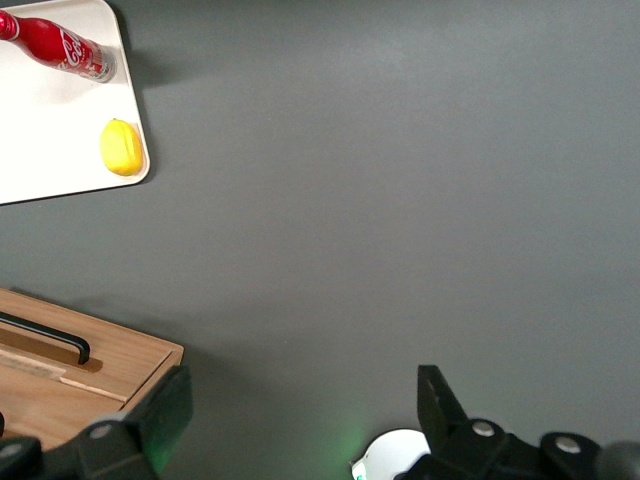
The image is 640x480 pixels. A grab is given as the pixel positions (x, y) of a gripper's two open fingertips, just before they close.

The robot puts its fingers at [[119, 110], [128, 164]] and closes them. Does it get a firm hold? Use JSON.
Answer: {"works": false, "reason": "finger_hits_object"}

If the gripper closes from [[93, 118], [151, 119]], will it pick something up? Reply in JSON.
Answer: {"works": false, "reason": "slips"}

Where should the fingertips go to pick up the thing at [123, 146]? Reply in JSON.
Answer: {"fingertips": [[117, 116], [121, 176]]}

